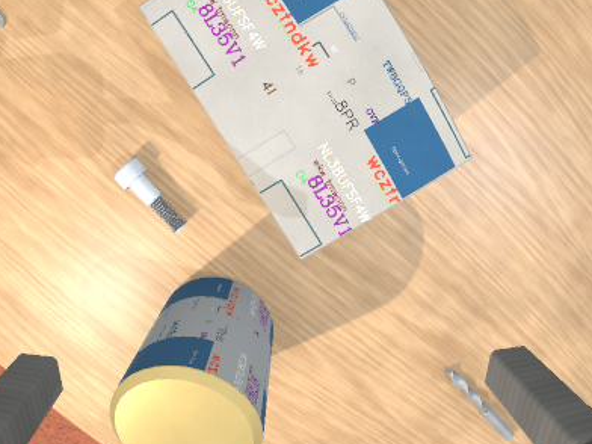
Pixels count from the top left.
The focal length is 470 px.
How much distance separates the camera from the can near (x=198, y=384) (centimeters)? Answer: 18.7
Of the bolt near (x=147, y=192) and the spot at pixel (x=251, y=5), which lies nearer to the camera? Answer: spot at pixel (x=251, y=5)
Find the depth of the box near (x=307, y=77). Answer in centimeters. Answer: 18.7
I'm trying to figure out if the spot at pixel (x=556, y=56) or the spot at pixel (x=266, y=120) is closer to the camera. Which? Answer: spot at pixel (x=266, y=120)
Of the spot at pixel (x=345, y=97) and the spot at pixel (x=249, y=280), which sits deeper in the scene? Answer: spot at pixel (x=249, y=280)
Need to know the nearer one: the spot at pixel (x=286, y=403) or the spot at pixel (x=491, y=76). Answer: spot at pixel (x=491, y=76)
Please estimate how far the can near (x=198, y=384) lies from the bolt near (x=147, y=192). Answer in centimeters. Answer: 12.3
